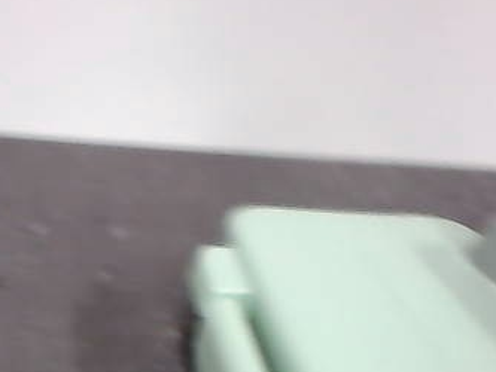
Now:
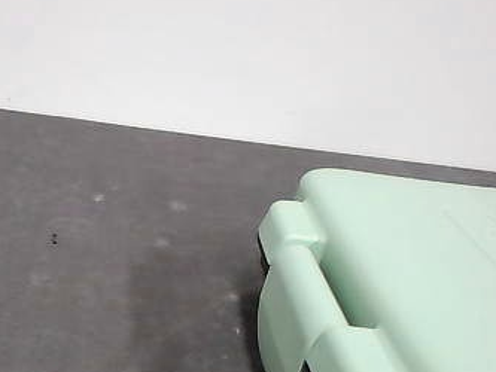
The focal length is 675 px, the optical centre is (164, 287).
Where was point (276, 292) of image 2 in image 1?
[207, 347]
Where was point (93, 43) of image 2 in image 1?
[27, 64]
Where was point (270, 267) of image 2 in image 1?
[201, 319]
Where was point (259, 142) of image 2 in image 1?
[199, 151]
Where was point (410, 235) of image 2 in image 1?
[330, 285]
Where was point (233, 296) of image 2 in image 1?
[173, 333]
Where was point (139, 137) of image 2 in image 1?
[80, 156]
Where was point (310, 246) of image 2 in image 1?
[238, 298]
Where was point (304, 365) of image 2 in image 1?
out of view
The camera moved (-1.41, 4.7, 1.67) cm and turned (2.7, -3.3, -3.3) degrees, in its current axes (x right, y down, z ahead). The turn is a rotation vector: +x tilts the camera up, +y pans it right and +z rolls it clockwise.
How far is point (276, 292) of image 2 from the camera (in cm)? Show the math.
In image 1: (207, 347)
Lens distortion: small
With the camera's turn undone = (207, 347) rotated by (-2.7, 3.3, 3.3) degrees = (242, 383)
Disparity in y = 383 − 292 = 91 px
Pixels from centre = 383 − 287 = 96 px
Depth = (focal length × move down − pixels from centre × move ahead) / disparity = (675 × 4.7 − 96 × 1.67) / 91 = (3172.5 − 160.32) / 91 = 3012.18 / 91 = 33.1 cm
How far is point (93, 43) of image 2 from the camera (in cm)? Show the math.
In image 1: (27, 64)
Lens distortion: small
With the camera's turn undone = (27, 64) rotated by (-2.7, 3.3, 3.3) degrees = (81, 94)
Disparity in y = 94 − 43 = 51 px
Pixels from centre = 94 − 287 = -193 px
Depth = (focal length × move down − pixels from centre × move ahead) / disparity = (675 × 4.7 − (-193) × 1.67) / 51 = (3172.5 − (-322.31)) / 51 = 3494.81 / 51 = 68.5 cm
